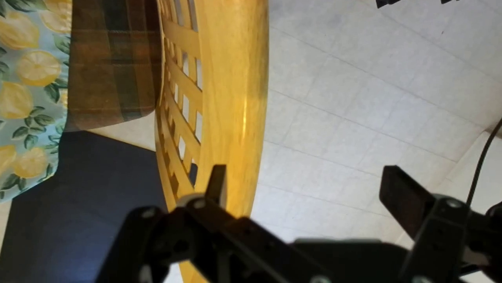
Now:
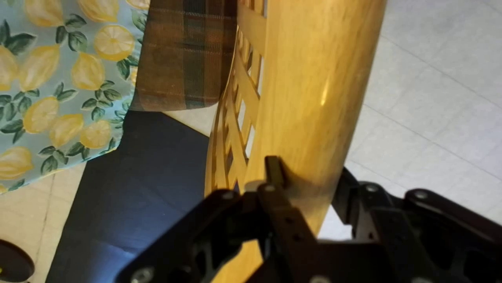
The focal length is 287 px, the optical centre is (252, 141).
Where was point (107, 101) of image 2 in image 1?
[39, 127]
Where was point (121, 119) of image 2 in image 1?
[56, 143]
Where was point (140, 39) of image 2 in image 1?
[66, 61]
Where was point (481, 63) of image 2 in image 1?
[366, 48]
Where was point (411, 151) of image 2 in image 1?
[329, 128]
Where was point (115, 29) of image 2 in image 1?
[37, 55]
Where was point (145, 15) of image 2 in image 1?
[68, 38]
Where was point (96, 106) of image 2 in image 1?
[28, 133]
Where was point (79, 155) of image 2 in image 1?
[15, 186]
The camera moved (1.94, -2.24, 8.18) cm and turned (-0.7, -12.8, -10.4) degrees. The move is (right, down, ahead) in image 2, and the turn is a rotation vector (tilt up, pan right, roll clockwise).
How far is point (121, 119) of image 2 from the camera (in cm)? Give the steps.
Same point in image 1: (56, 143)
Lens distortion: small
With the camera's turn undone = (56, 143) rotated by (0.7, 12.8, 10.4) degrees = (141, 113)
Parallax in x = 141 − 121 = 20 px
Pixels from centre = 141 − 252 = -111 px
Depth = (focal length × move right − pixels from centre × move ahead) ÷ parallax = (287 × 1.94 − (-111) × 8.18) ÷ 20 = (556.78 − (-907.98)) ÷ 20 = 1464.76 ÷ 20 = 73.2 cm
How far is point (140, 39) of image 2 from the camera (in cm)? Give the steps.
Same point in image 1: (66, 61)
Lens distortion: small
With the camera's turn undone = (66, 61) rotated by (0.7, 12.8, 10.4) degrees = (161, 42)
Parallax in x = 161 − 140 = 21 px
Pixels from centre = 161 − 252 = -91 px
Depth = (focal length × move right − pixels from centre × move ahead) ÷ parallax = (287 × 1.94 − (-91) × 8.18) ÷ 21 = (556.78 − (-744.38)) ÷ 21 = 1301.16 ÷ 21 = 62.0 cm
